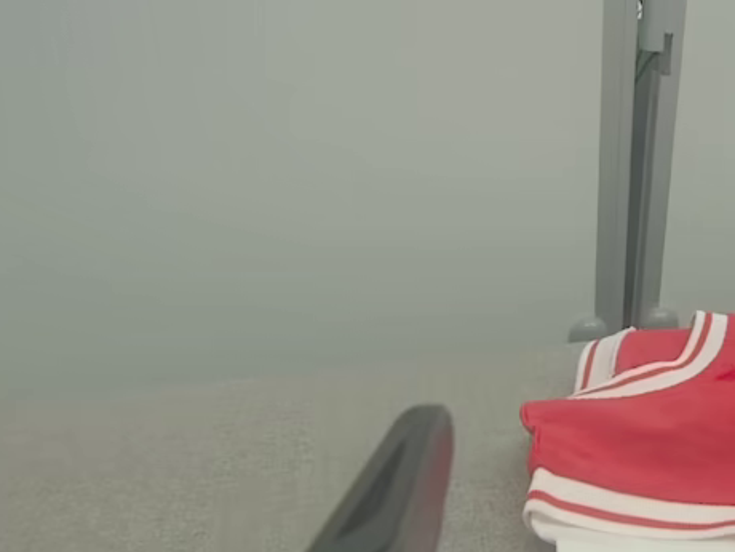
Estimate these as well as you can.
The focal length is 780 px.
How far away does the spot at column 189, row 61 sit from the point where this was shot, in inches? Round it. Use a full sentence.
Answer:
The range from the camera to the spot at column 189, row 61 is 27 in.
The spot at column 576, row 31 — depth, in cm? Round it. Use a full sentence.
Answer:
The camera sees the spot at column 576, row 31 at a depth of 65 cm.
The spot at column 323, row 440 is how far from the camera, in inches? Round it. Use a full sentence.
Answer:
The spot at column 323, row 440 sits 14 in from the camera.
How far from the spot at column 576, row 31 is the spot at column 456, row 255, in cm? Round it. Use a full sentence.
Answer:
Measured point to point, the spot at column 456, row 255 and the spot at column 576, row 31 are 22 cm apart.
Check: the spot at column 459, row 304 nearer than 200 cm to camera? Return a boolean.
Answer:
true
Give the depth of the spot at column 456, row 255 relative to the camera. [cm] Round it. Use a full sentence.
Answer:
The depth of the spot at column 456, row 255 is 73 cm.
